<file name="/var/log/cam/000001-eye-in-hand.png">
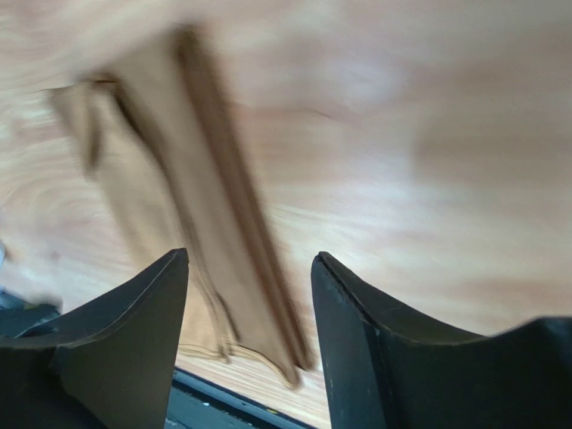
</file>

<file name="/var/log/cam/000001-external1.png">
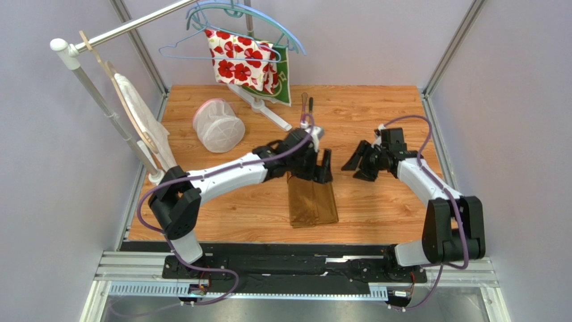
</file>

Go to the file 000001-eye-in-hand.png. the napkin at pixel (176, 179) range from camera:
27.1 cm.
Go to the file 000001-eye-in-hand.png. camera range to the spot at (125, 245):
35.7 cm.
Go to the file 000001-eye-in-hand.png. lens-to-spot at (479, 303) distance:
19.3 cm.
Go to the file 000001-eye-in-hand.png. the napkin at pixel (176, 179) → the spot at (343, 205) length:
12.7 cm.
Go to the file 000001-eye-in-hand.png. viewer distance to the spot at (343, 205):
20.8 cm.
